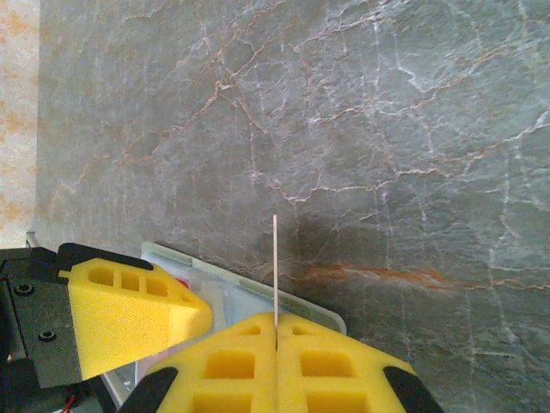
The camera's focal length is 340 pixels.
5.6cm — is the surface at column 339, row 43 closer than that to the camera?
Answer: No.
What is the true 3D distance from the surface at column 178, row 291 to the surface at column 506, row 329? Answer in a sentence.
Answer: Taking depth into account, the surface at column 178, row 291 and the surface at column 506, row 329 are 12.4cm apart.
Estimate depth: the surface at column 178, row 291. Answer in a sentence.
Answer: In this image, the depth of the surface at column 178, row 291 is roughly 15.2cm.
